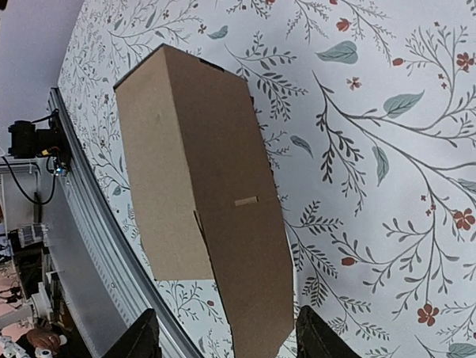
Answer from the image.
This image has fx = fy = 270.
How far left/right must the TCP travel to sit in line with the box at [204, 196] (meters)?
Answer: 0.012 m to the left.
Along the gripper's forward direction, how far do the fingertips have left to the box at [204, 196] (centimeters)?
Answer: Looks like 7.1 cm.
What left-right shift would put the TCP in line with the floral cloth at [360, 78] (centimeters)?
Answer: About 9.9 cm to the right, I think.
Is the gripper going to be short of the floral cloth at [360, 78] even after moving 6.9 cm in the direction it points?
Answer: yes
